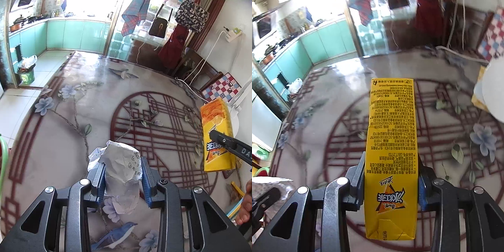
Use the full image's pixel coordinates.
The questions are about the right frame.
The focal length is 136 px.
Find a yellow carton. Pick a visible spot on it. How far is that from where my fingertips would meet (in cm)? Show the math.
Where the fingertips would meet: at (390, 158), depth ~ 12.9 cm
Yellow carton: at (392, 148), depth ~ 9.4 cm
Ahead = object depth - fingertip depth = 9.4 - 12.9 = -3.5 cm
Right of the fingertips ~ 0.1 cm
Down from the fingertips ~ -1.7 cm
Distance = sqrt(ahead**2 + right**2 + down**2) = sqrt((-3.5)**2 + 0.1**2 + (-1.7)**2) = 3.9 cm
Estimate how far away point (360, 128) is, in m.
0.322
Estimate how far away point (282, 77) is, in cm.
155.1
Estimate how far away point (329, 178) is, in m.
0.257
